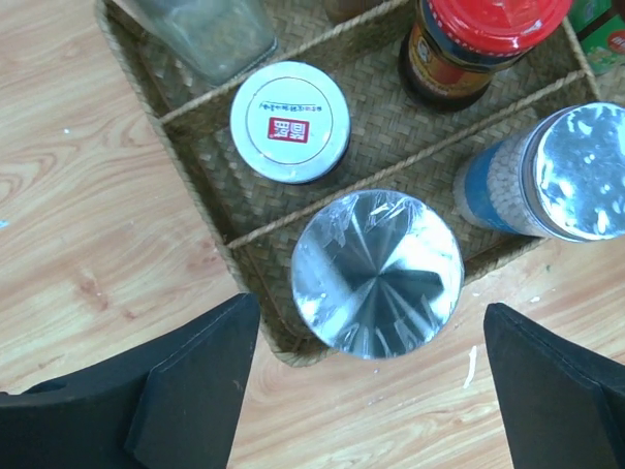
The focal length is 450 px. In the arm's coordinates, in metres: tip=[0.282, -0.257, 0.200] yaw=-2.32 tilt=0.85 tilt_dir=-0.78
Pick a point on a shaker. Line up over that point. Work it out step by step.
Shaker: pixel (377, 263)
Going straight down, the gripper lands at: (367, 297)
Gap right in the picture ≈ 0.004 m
Gap up in the picture ≈ 0.013 m
Picture right, in the arm's axes = (cos(yaw), sin(yaw)) = (cos(-2.32), sin(-2.32)) = (-0.681, -0.732)
Picture up, in the arm's axes = (-sin(yaw), cos(yaw)) = (0.732, -0.681)
Move = gap right * picture right + gap up * picture up = 0.004 * (-0.681, -0.732) + 0.013 * (0.732, -0.681) = (0.007, -0.012) m
New position = tip + move = (0.282, -0.257) + (0.007, -0.012) = (0.289, -0.269) m
Length of the move = sqrt(0.007^2 + (-0.012)^2) = 0.014 m
Lined up before the move (within 0.02 m)? 0.014 < 0.02, so yes
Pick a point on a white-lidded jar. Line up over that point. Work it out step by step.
White-lidded jar: pixel (288, 113)
Going straight down, the gripper lands at: (367, 297)
Gap right in the picture ≈ -0.041 m
Gap up in the picture ≈ 0.086 m
Picture right, in the arm's axes = (cos(yaw), sin(yaw)) = (cos(-2.32), sin(-2.32)) = (-0.681, -0.732)
Picture up, in the arm's axes = (-sin(yaw), cos(yaw)) = (0.732, -0.681)
Move = gap right * picture right + gap up * picture up = -0.041 * (-0.681, -0.732) + 0.086 * (0.732, -0.681) = (0.091, -0.029) m
New position = tip + move = (0.282, -0.257) + (0.091, -0.029) = (0.373, -0.286) m
Length of the move = sqrt(0.091^2 + (-0.029)^2) = 0.096 m
Lined up before the move (within 0.02 m)? 0.096 >= 0.02, so no
